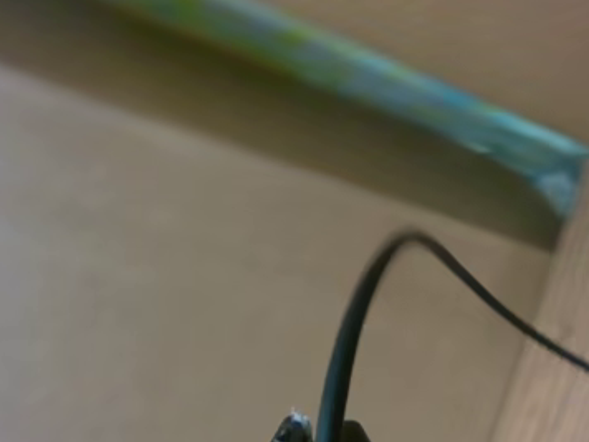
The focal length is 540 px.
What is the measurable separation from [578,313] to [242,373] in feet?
0.694

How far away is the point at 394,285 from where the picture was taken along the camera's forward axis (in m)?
0.321

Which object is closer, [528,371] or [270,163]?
[270,163]

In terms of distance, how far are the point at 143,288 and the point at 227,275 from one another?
0.142 ft

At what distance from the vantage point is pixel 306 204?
29.9cm

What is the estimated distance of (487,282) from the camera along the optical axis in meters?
0.341

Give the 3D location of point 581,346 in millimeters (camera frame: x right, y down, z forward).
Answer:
(177, 77, 314)

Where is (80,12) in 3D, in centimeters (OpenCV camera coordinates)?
(-9.9, -9.6, 26.0)

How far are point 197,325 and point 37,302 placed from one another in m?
0.078

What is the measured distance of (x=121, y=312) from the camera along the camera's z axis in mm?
276

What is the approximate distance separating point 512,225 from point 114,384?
256 mm

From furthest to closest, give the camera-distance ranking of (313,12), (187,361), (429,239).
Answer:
(429,239) > (187,361) > (313,12)

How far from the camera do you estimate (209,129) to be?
0.915ft

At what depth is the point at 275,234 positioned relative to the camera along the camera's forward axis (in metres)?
0.295

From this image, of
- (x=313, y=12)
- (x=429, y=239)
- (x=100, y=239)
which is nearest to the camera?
(x=313, y=12)

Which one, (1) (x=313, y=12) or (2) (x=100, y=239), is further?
(2) (x=100, y=239)

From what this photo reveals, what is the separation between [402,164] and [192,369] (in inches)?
6.53

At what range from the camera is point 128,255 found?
27.4 centimetres

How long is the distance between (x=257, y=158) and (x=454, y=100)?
0.389ft

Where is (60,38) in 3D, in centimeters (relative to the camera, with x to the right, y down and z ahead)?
(-10.6, -8.3, 25.7)

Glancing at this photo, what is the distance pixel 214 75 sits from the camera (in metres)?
0.281

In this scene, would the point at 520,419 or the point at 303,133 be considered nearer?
the point at 303,133

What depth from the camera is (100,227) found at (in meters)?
0.269
